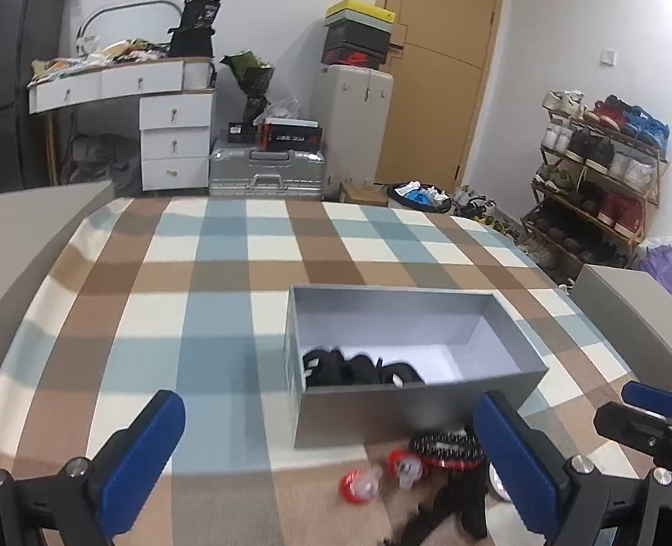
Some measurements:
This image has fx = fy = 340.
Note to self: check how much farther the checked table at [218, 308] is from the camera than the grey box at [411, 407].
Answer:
0.114 m
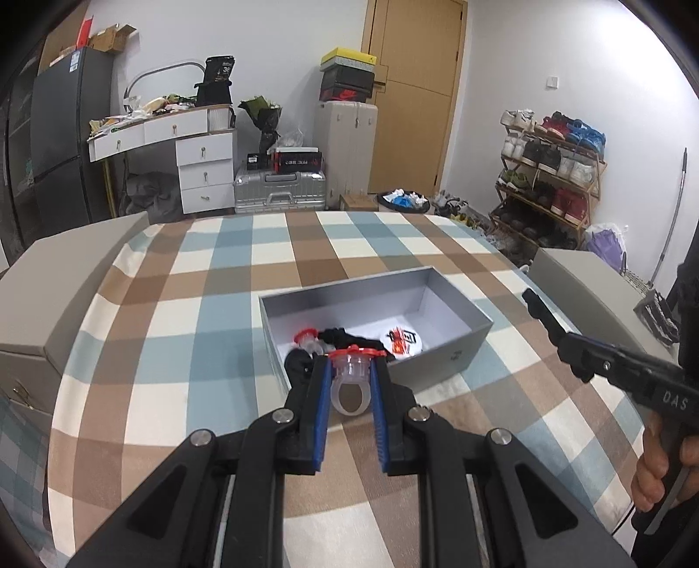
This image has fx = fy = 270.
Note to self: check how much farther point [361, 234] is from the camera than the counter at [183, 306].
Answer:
0.194 m
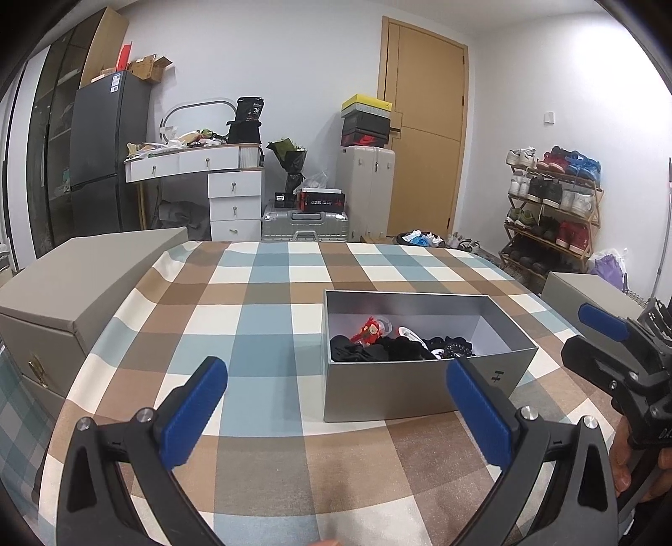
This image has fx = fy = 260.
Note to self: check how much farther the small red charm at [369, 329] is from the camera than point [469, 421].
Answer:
0.155 m
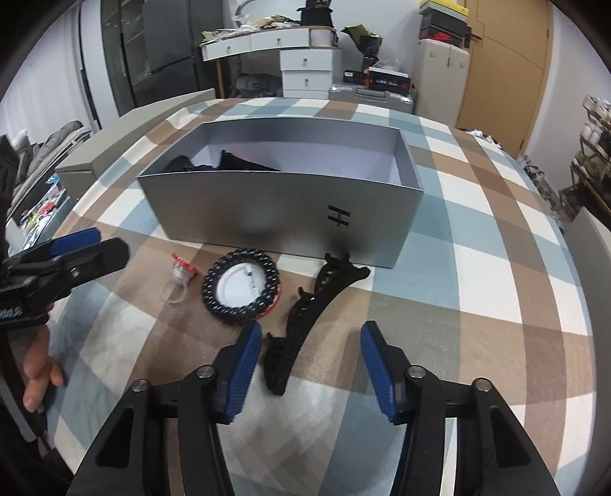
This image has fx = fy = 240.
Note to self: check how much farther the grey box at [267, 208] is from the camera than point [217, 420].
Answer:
0.069 m
